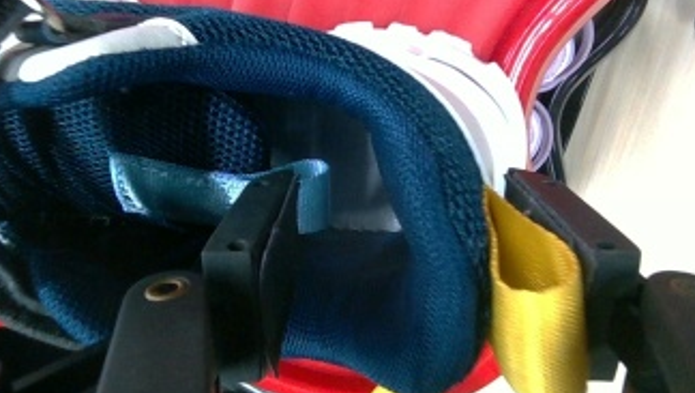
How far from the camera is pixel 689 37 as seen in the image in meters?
0.383

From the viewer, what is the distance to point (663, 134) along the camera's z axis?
0.403m

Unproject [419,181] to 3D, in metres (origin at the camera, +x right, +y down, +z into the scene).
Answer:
(0.015, -0.003, 0.096)

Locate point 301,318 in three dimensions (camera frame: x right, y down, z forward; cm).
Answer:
(-0.9, 2.4, 9.5)

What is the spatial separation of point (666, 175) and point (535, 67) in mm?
334

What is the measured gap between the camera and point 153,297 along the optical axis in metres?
0.068

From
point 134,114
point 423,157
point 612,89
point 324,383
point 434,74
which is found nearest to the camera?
point 423,157

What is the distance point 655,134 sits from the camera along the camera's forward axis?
0.405m

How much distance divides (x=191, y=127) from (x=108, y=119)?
2.1cm

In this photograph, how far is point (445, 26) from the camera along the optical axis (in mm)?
160

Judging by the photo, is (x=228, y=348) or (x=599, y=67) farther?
(x=599, y=67)

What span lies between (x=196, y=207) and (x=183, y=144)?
1.7 centimetres

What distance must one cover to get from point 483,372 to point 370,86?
130 millimetres

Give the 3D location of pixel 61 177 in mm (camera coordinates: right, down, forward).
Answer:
(-76, -5, 125)

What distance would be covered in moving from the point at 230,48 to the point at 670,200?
0.443 m

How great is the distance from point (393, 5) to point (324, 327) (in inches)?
4.53

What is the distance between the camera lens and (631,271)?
70 millimetres

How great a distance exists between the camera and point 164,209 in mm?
110

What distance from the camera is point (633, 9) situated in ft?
1.020

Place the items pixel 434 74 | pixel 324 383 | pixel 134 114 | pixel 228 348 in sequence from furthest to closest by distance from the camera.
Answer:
1. pixel 324 383
2. pixel 434 74
3. pixel 134 114
4. pixel 228 348

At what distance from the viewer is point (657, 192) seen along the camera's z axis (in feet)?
1.352

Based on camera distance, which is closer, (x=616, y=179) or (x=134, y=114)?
(x=134, y=114)

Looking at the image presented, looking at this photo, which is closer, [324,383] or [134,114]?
[134,114]
